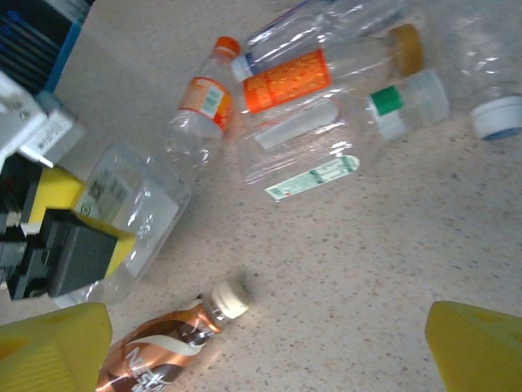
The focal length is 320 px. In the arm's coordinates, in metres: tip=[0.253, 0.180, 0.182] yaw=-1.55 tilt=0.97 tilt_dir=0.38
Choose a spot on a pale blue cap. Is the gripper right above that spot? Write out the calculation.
Pale blue cap: at (497, 117)
Where the gripper would land: (375, 331)
Gap right in the image ≈ 0.105 m
Gap up in the image ≈ 0.130 m
Image right, in the arm's axes = (cos(yaw), sin(yaw)) = (cos(-1.55), sin(-1.55)) = (0.021, -1.000)
Image up, in the arm's axes = (-sin(yaw), cos(yaw)) = (1.000, 0.021)
Move = gap right × image right + gap up × image up = 0.105 × (0.021, -1.000) + 0.130 × (1.000, 0.021) = (0.132, -0.102) m
Goal = tip + move = (0.253, 0.180) + (0.132, -0.102) = (0.385, 0.078) m
Length of the move = √(0.132² + (-0.102)²) = 0.167 m
Lined up (within 0.02 m)? 0.167 ≥ 0.02, so no
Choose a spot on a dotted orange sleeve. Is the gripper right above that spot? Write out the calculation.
Dotted orange sleeve: at (286, 80)
Where the gripper would land: (375, 331)
Gap right in the image ≈ -0.033 m
Gap up in the image ≈ 0.197 m
Image right, in the arm's axes = (cos(yaw), sin(yaw)) = (cos(-1.55), sin(-1.55)) = (0.021, -1.000)
Image up, in the arm's axes = (-sin(yaw), cos(yaw)) = (1.000, 0.021)
Move = gap right × image right + gap up × image up = -0.033 × (0.021, -1.000) + 0.197 × (1.000, 0.021) = (0.196, 0.037) m
Goal = tip + move = (0.253, 0.180) + (0.196, 0.037) = (0.449, 0.217) m
Length of the move = √(0.196² + 0.037²) = 0.199 m
Lined up (within 0.02 m)? 0.199 ≥ 0.02, so no
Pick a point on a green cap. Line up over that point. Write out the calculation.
Green cap: at (385, 100)
Where the gripper would land: (375, 331)
Gap right in the image ≈ 0.039 m
Gap up in the image ≈ 0.157 m
Image right, in the arm's axes = (cos(yaw), sin(yaw)) = (cos(-1.55), sin(-1.55)) = (0.021, -1.000)
Image up, in the arm's axes = (-sin(yaw), cos(yaw)) = (1.000, 0.021)
Move = gap right × image right + gap up × image up = 0.039 × (0.021, -1.000) + 0.157 × (1.000, 0.021) = (0.158, -0.036) m
Goal = tip + move = (0.253, 0.180) + (0.158, -0.036) = (0.411, 0.144) m
Length of the move = √(0.158² + (-0.036)²) = 0.162 m
Lined up already (within 0.02 m)? 0.162 ≥ 0.02, so no
